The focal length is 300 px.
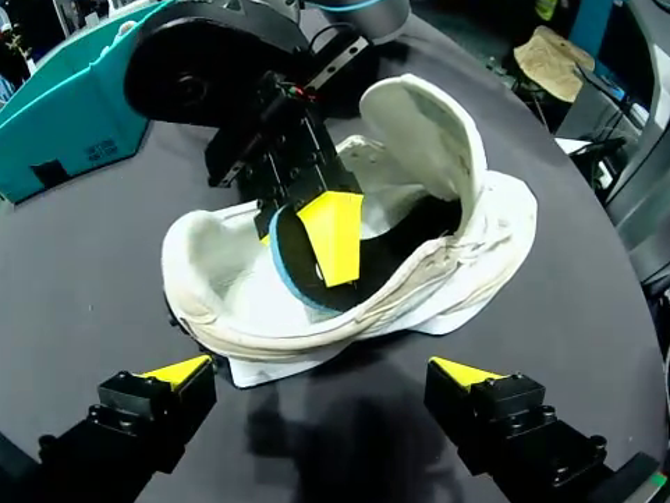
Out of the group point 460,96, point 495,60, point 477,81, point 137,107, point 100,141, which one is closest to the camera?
point 137,107

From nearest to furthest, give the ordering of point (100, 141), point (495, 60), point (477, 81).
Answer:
point (100, 141), point (477, 81), point (495, 60)

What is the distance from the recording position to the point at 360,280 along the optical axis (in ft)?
0.475

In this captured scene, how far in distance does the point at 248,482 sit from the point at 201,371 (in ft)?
0.453

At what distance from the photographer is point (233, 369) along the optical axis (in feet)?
0.561

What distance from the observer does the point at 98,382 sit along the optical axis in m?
0.173

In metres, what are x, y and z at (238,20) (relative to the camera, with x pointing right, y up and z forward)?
(-0.048, 0.116, 0.108)

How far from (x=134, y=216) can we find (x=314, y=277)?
0.246 m

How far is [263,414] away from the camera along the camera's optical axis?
176 mm

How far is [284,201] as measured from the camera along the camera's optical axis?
5.30 inches

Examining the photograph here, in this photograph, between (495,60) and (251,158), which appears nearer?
(251,158)

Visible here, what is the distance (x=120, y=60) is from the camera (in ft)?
0.753

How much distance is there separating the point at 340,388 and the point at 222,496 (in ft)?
0.405

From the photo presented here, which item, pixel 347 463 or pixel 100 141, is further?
pixel 100 141

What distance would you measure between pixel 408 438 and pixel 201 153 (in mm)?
341

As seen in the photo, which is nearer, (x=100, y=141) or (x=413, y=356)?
(x=413, y=356)

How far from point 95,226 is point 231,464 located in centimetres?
28.2

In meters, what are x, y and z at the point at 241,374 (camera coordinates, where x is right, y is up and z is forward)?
(-0.060, -0.079, 0.173)

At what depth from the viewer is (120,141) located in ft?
0.911

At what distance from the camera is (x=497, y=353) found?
0.199 m

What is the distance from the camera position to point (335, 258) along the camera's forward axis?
0.122 metres

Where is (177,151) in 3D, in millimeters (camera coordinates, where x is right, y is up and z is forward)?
(-189, 121, 304)

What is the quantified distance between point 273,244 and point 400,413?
0.148 meters
